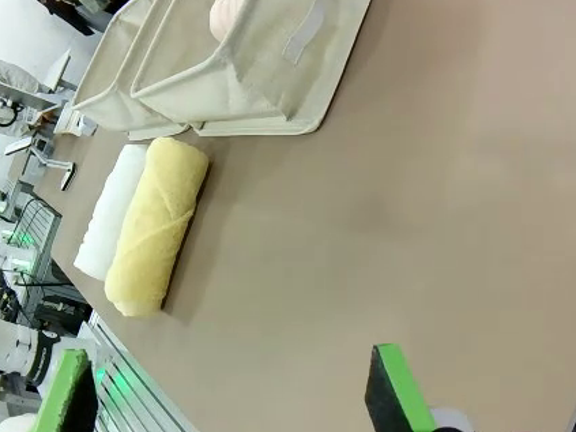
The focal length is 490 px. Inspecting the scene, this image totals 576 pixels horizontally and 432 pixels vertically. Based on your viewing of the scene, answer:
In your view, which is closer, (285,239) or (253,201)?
(285,239)

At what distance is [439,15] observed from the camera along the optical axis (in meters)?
0.414

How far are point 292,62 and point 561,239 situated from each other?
288 mm

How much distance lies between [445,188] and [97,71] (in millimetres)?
769

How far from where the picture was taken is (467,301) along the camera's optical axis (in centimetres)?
30.6

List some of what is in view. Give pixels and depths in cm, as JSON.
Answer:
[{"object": "yellow towel", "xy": [158, 225], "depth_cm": 57.7}]

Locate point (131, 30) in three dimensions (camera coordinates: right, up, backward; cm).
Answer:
(-29.7, 36.3, -88.2)

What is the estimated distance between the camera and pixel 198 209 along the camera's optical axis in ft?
2.010

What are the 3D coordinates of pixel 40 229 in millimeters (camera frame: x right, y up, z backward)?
(-1155, -58, -2113)

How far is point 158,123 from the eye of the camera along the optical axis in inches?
28.74

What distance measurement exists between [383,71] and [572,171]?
0.712 feet

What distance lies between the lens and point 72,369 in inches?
4.86

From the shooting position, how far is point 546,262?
27.3 cm

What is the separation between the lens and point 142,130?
83.4cm

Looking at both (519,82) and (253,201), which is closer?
(519,82)

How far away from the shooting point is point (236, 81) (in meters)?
0.430

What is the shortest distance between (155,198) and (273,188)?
160 millimetres

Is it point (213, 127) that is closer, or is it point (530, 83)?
point (530, 83)
